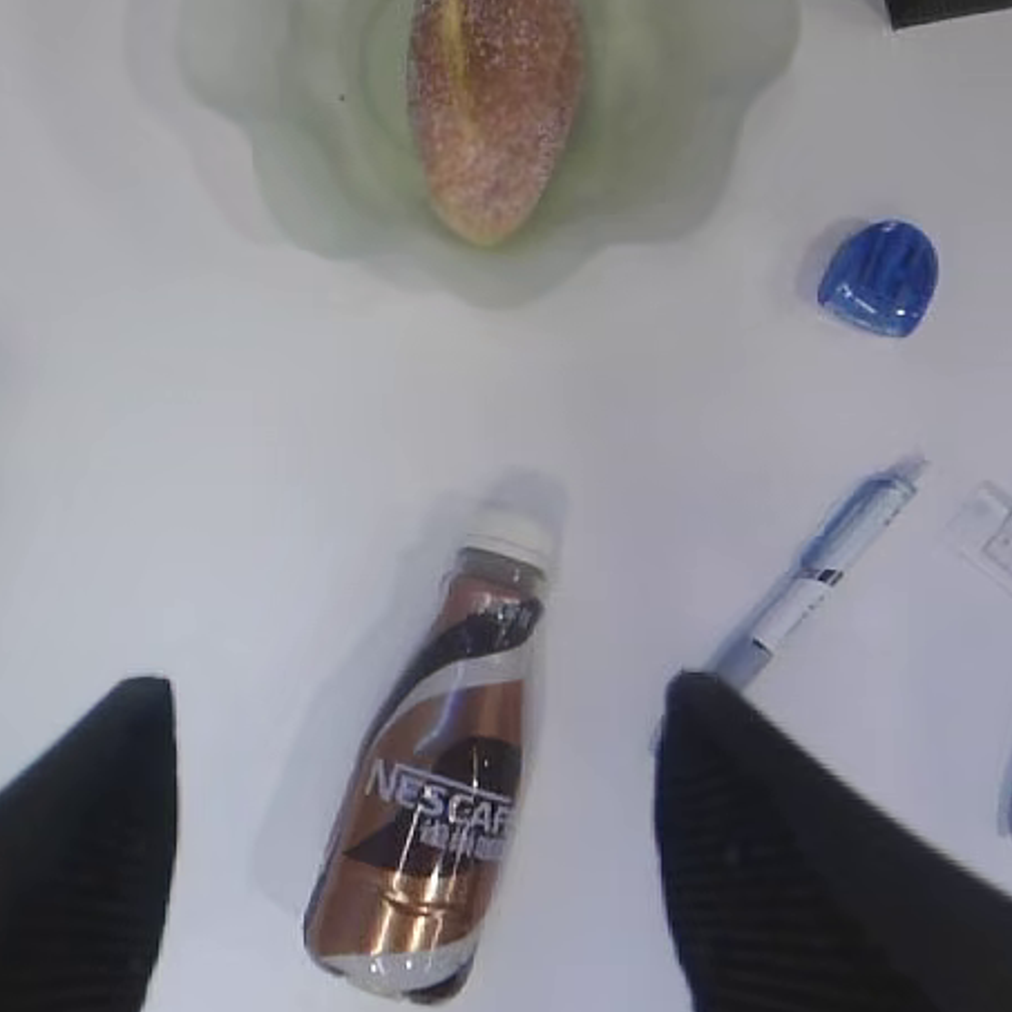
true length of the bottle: 0.166 m
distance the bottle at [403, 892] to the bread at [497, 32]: 0.285 m
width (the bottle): 0.051 m
